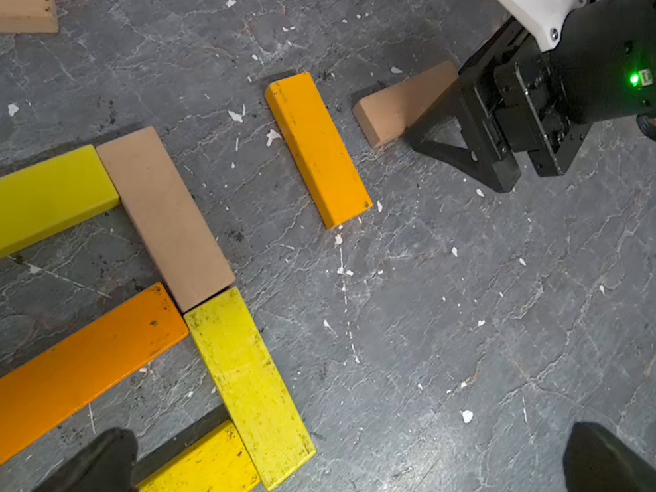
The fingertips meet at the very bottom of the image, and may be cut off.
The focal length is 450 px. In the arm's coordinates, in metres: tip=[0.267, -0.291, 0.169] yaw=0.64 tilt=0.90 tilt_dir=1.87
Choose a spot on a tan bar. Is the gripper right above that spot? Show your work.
Tan bar: pixel (166, 218)
Spot straight below the gripper: (242, 422)
Error right in the picture ≈ -0.045 m
Error up in the picture ≈ 0.090 m
Picture right, in the arm's axes = (cos(yaw), sin(yaw)) = (cos(0.64), sin(0.64)) = (0.802, 0.597)
Picture up, in the arm's axes = (-sin(yaw), cos(yaw)) = (-0.597, 0.802)
Move = error right * picture right + error up * picture up = -0.045 * (0.802, 0.597) + 0.090 * (-0.597, 0.802) = (-0.090, 0.045) m
Target = tip + move = (0.267, -0.291) + (-0.090, 0.045) = (0.177, -0.246) m
Distance to move = sqrt((-0.090)^2 + 0.045^2) = 0.101 m
Lined up (within 0.02 m)? 0.101 >= 0.02, so no
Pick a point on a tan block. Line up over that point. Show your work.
Tan block: pixel (398, 102)
Spot straight below the gripper: (242, 422)
Error right in the picture ≈ 0.090 m
Error up in the picture ≈ 0.185 m
Picture right, in the arm's axes = (cos(yaw), sin(yaw)) = (cos(0.64), sin(0.64)) = (0.802, 0.597)
Picture up, in the arm's axes = (-sin(yaw), cos(yaw)) = (-0.597, 0.802)
Move = error right * picture right + error up * picture up = 0.090 * (0.802, 0.597) + 0.185 * (-0.597, 0.802) = (-0.038, 0.202) m
Target = tip + move = (0.267, -0.291) + (-0.038, 0.202) = (0.229, -0.089) m
Distance to move = sqrt((-0.038)^2 + 0.202^2) = 0.206 m
Already lined up (within 0.02 m)? 0.206 >= 0.02, so no
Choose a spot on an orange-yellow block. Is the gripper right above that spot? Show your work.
Orange-yellow block: pixel (319, 149)
Spot straight below the gripper: (242, 422)
Error right in the picture ≈ 0.034 m
Error up in the picture ≈ 0.141 m
Picture right, in the arm's axes = (cos(yaw), sin(yaw)) = (cos(0.64), sin(0.64)) = (0.802, 0.597)
Picture up, in the arm's axes = (-sin(yaw), cos(yaw)) = (-0.597, 0.802)
Move = error right * picture right + error up * picture up = 0.034 * (0.802, 0.597) + 0.141 * (-0.597, 0.802) = (-0.057, 0.133) m
Target = tip + move = (0.267, -0.291) + (-0.057, 0.133) = (0.210, -0.158) m
Distance to move = sqrt((-0.057)^2 + 0.133^2) = 0.145 m
Lined up (within 0.02 m)? 0.145 >= 0.02, so no
